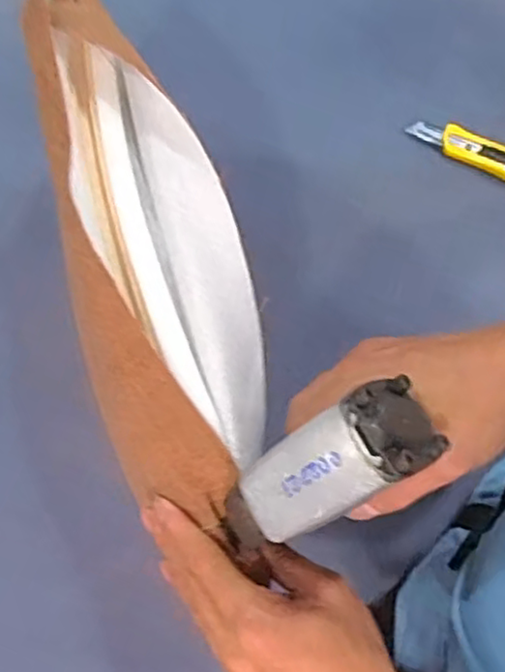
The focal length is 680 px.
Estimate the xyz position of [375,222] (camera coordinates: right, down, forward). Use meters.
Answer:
(0.118, -0.108, 0.673)

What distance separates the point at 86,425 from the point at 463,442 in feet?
1.179

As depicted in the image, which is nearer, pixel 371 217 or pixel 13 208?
pixel 13 208

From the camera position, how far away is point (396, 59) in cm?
76.2

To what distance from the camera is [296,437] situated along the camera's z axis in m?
0.312

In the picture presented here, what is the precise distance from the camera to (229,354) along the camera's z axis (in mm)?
401

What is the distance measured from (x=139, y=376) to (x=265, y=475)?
9.7 centimetres

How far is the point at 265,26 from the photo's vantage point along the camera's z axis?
0.767 m

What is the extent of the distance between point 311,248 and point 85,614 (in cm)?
38.4

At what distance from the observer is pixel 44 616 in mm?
532

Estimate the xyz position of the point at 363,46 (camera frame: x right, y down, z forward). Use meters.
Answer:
(0.119, -0.314, 0.769)

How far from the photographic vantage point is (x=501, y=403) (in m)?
0.326

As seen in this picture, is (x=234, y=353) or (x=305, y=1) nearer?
(x=234, y=353)

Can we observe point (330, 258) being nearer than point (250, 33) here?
Yes

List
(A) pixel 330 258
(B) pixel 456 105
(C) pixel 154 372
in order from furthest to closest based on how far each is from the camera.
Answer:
1. (B) pixel 456 105
2. (A) pixel 330 258
3. (C) pixel 154 372

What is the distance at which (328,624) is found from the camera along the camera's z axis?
346 mm

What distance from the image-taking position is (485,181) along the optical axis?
70.5cm

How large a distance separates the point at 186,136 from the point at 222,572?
0.842 feet

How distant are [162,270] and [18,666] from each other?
341 millimetres

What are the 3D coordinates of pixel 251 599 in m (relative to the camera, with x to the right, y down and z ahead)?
(-0.001, 0.135, 0.344)

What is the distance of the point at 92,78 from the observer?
0.444 metres

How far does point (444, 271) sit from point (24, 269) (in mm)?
396

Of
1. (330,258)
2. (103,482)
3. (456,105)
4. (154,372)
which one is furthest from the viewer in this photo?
(456,105)
